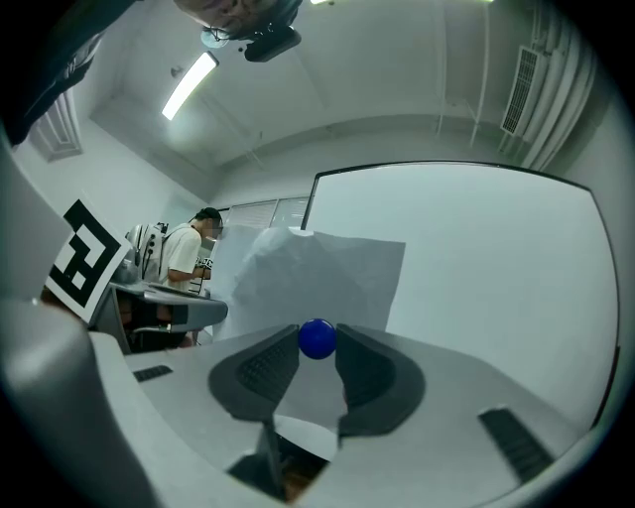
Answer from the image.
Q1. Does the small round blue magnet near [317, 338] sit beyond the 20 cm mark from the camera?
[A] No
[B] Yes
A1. [A]

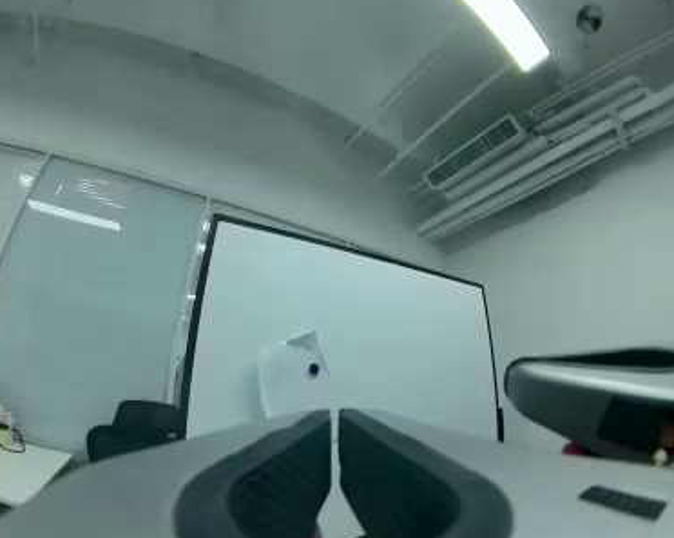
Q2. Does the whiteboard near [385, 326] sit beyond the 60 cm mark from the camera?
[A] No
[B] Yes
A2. [B]

